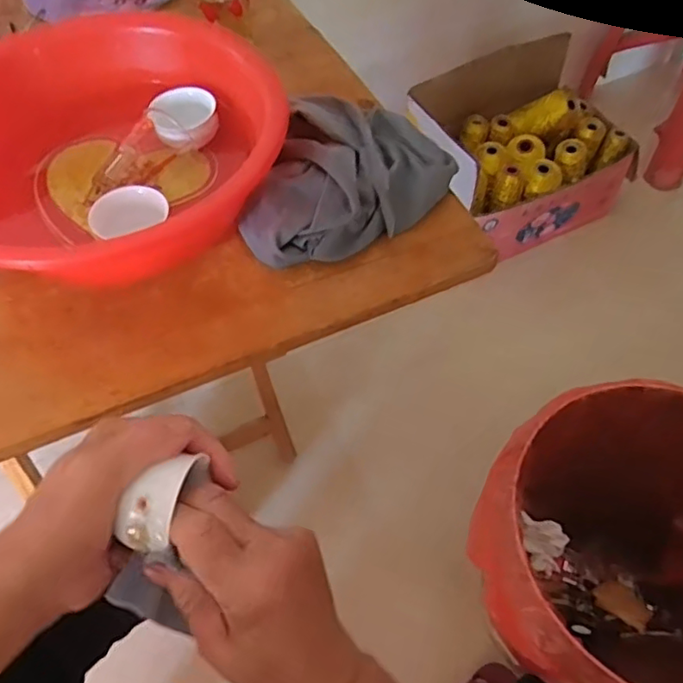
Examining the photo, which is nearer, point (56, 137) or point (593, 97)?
point (56, 137)

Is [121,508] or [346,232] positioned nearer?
[121,508]

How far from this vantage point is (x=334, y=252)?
44.9 centimetres

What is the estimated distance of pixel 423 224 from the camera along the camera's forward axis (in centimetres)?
47.7

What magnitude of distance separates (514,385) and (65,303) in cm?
113.6

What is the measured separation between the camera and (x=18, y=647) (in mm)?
288

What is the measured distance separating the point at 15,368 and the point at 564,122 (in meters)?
0.988

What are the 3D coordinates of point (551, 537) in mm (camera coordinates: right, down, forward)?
(279, 260, 796)

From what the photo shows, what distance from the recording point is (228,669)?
28.0 centimetres

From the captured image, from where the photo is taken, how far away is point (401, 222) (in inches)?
18.42

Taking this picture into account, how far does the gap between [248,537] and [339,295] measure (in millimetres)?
200

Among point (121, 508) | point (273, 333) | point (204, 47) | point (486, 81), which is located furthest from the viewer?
point (486, 81)

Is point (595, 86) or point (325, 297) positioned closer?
point (325, 297)

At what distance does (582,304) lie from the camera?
1.330m

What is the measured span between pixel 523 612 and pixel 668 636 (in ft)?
0.972

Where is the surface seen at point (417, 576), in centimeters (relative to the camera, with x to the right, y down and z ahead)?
(10.8, 33.3, 85.0)

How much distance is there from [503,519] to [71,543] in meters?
0.426

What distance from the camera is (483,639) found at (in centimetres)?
78.0

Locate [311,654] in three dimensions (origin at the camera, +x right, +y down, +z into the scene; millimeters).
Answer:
(-14, 151, 288)

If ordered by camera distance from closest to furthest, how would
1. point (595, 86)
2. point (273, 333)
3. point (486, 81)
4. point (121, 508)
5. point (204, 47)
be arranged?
1. point (121, 508)
2. point (273, 333)
3. point (204, 47)
4. point (486, 81)
5. point (595, 86)

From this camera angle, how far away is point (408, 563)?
866 mm

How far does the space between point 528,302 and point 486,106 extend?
1.579 feet

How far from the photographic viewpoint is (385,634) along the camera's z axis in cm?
84.5
